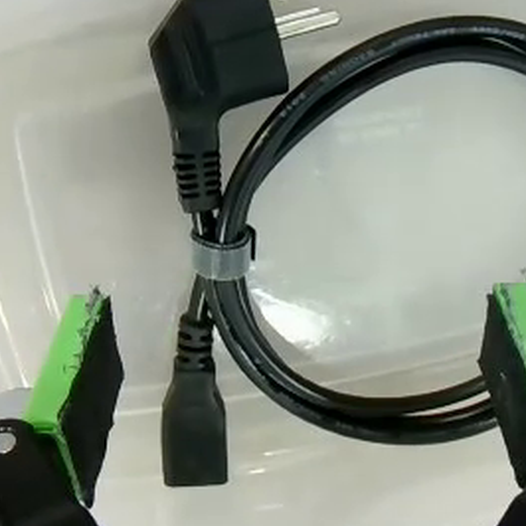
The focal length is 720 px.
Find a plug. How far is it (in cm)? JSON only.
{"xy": [216, 54], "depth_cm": 18.4}
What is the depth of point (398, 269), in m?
0.253
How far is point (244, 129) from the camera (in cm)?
22.0
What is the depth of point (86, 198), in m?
0.228
